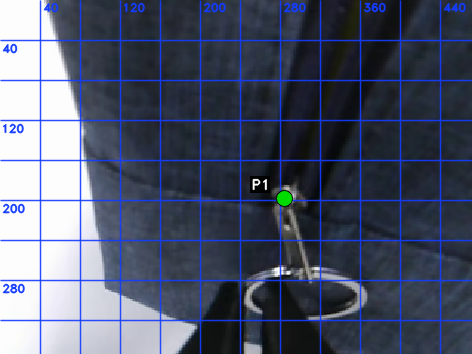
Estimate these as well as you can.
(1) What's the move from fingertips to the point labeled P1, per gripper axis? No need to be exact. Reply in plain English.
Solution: Should be 1 cm to the right, 4 cm up and 2 cm back.
